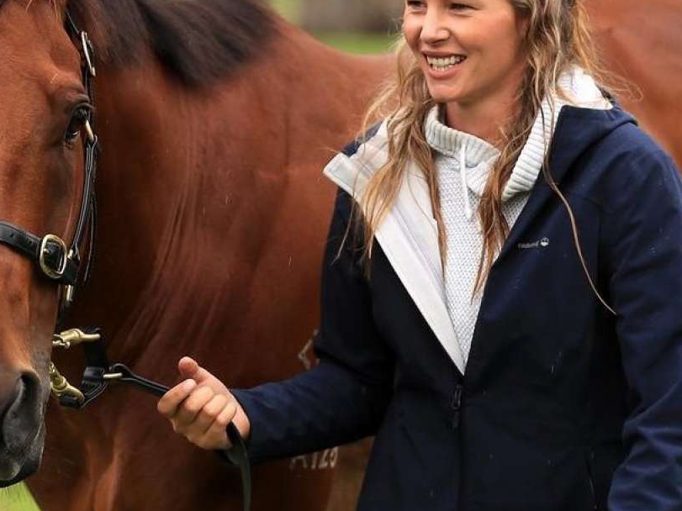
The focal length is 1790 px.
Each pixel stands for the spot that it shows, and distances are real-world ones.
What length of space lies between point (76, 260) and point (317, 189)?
938 millimetres

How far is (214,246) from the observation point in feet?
11.8

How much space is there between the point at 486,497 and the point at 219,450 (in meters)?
0.52

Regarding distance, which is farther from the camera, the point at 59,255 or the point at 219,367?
the point at 219,367

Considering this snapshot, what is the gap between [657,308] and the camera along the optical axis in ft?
9.49

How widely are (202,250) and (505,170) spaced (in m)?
0.79

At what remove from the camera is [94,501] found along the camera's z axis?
3509 mm

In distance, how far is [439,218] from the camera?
3125mm

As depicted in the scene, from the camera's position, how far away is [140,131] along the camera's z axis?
3.39 m

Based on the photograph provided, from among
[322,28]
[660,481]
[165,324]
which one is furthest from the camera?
[322,28]

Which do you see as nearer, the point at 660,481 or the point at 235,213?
the point at 660,481

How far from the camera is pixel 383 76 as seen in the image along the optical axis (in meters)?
4.30

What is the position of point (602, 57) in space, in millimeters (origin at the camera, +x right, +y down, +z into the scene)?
(621, -470, 4256)

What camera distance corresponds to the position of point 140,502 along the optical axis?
3457mm

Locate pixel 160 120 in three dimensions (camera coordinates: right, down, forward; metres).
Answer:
(-0.35, -0.26, 3.44)

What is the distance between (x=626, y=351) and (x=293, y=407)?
0.67 m

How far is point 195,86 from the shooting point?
3.62m

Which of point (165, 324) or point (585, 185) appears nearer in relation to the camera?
point (585, 185)

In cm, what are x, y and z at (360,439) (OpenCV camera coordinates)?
(4, 37, 365)

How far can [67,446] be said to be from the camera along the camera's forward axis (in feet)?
11.6

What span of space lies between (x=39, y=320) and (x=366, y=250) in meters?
0.61

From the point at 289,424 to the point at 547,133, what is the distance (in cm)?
72

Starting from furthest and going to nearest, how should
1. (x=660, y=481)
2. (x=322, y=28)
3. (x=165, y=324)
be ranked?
(x=322, y=28), (x=165, y=324), (x=660, y=481)
